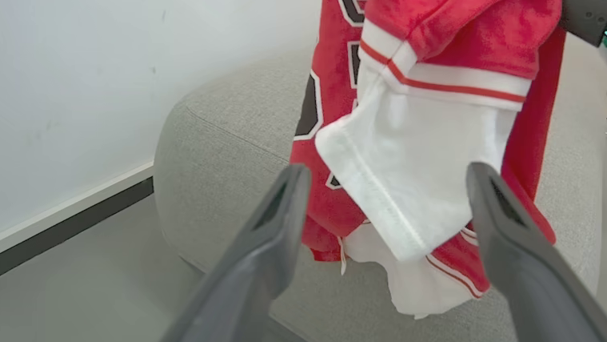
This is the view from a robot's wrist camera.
The camera sees the spot at pixel 151,14 at a depth of 69.5 cm.
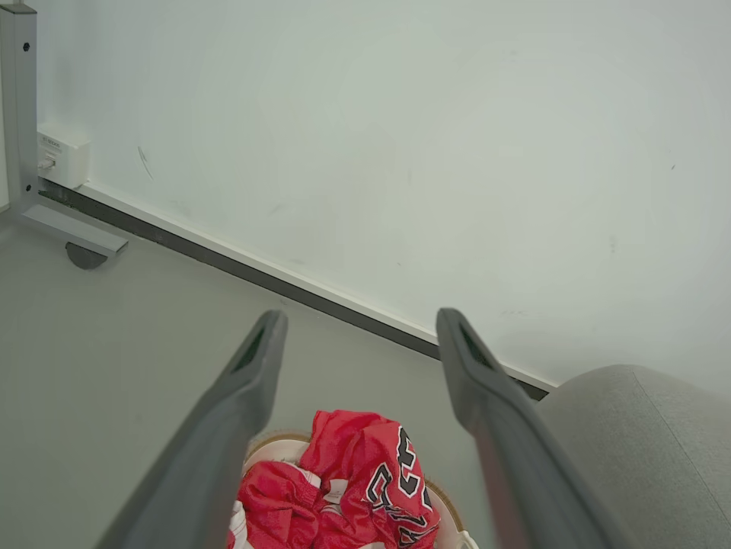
The camera sees the spot at pixel 400,30 at a depth of 57.7 cm.
